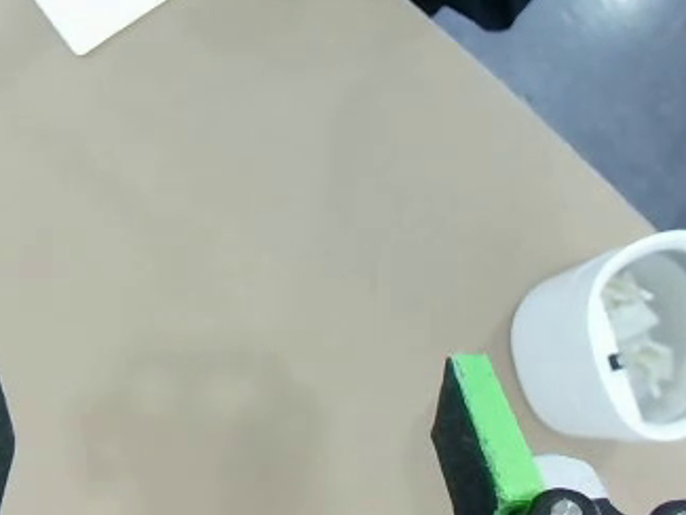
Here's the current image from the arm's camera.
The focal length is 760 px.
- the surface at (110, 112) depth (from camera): 0.579 metres.
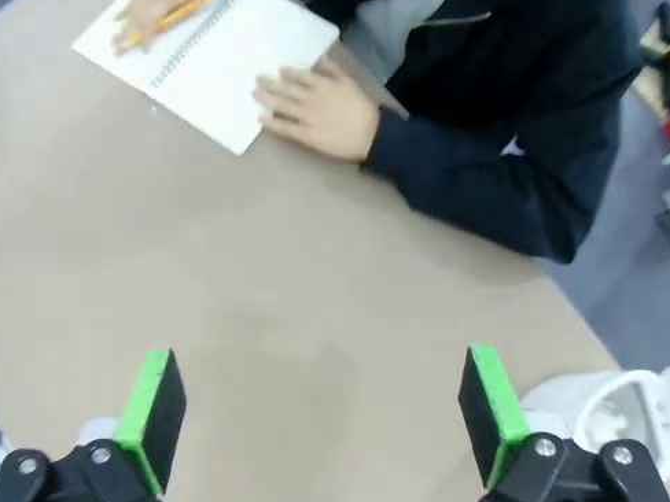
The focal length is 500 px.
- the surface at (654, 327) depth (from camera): 1.583 metres.
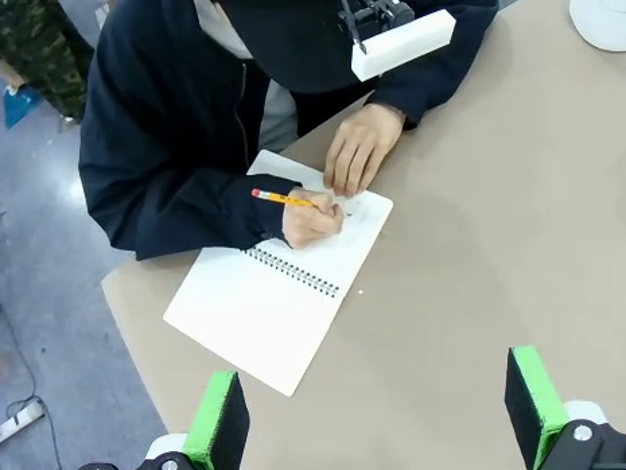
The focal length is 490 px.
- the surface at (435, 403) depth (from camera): 0.534 metres.
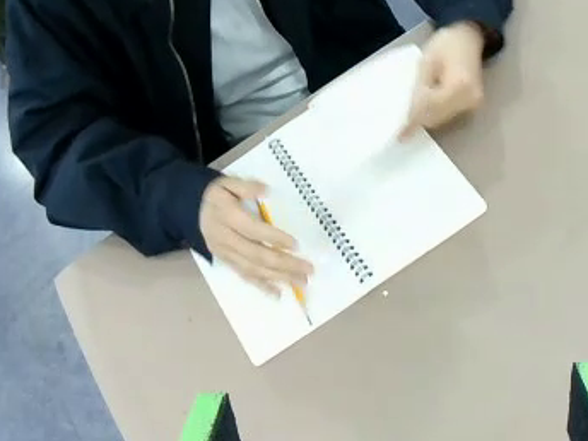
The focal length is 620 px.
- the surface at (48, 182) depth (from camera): 0.656 metres.
